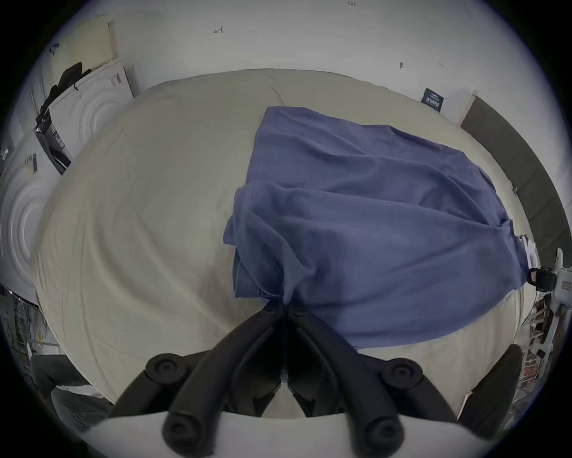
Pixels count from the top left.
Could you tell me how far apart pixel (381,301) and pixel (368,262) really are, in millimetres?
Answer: 42 mm
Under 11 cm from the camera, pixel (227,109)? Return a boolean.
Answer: False
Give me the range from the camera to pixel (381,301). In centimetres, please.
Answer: 13.1 cm
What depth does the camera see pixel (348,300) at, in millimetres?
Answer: 126 mm
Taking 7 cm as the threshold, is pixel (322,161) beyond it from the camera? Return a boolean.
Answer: True
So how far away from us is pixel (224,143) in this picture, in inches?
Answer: 7.8 in
